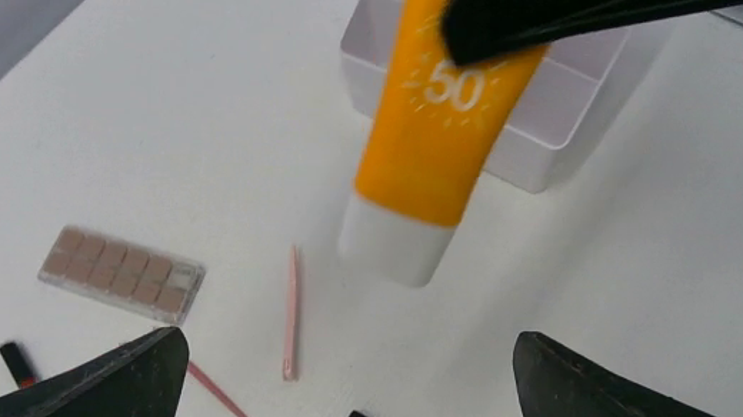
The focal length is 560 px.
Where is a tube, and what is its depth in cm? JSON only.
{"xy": [429, 140], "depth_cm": 15.3}
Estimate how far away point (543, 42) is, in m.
0.126
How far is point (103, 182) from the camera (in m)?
0.483
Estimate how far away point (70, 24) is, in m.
0.551
